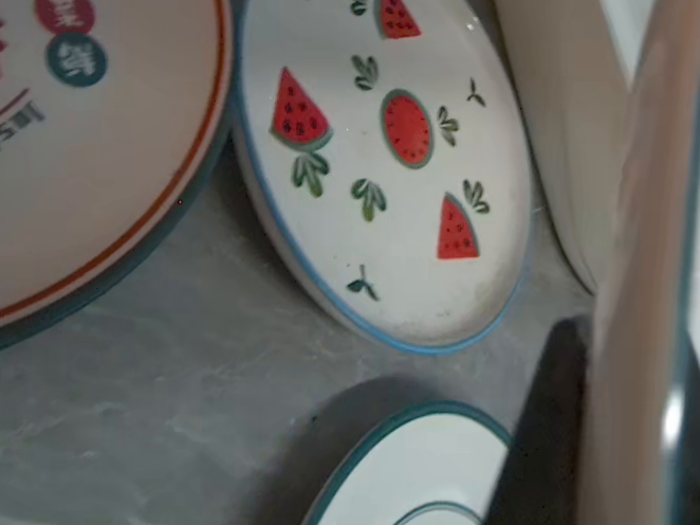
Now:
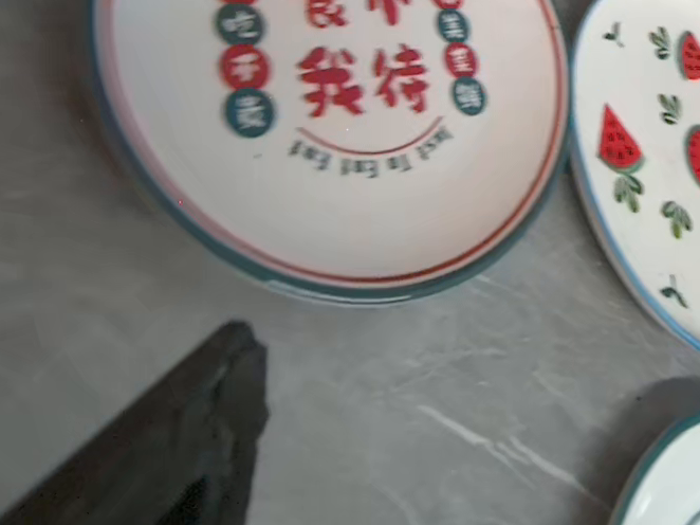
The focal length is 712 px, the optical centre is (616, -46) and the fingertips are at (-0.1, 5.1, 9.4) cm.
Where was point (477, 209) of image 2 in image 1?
[84, 217]
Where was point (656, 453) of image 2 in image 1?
[335, 484]
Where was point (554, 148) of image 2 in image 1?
[210, 126]
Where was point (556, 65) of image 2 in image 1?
[218, 19]
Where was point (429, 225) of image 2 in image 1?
out of view
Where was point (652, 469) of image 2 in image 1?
[331, 504]
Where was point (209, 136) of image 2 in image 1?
out of view
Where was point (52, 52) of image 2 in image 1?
out of view
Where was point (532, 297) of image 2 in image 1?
[168, 323]
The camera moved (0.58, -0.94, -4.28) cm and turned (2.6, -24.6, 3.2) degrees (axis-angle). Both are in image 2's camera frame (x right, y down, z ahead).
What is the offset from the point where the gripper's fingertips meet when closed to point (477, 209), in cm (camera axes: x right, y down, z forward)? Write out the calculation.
Same point in image 1: (84, 217)
Lens distortion: small, but non-square pixels can throw off triangulation
Estimated depth ~ 29.9 cm
Right of the camera ~ -5.8 cm
Down from the camera ~ 10.0 cm
From the fingertips = (right, down, depth) - fingertips = (-5.8, 10.0, 29.9) - (-0.1, 5.1, 9.4) = (-5.7, 4.9, 20.5) cm
Between the fingers? no
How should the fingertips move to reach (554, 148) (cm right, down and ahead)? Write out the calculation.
Same point in image 1: (210, 126)
Lens distortion: small
Corrected for the turn = (210, 126) rotated by (-2.6, 24.6, -3.2) degrees = (560, 149)
Parallax in x = 560 - 554 = 6 px, too small to triangulate
Estimated depth ~ 33.2 cm
Right of the camera ~ -2.9 cm
Down from the camera ~ 8.5 cm
From the fingertips = (right, down, depth) - fingertips = (-2.9, 8.5, 33.2) - (-0.1, 5.1, 9.4) = (-2.8, 3.4, 23.8) cm
Between the fingers? no
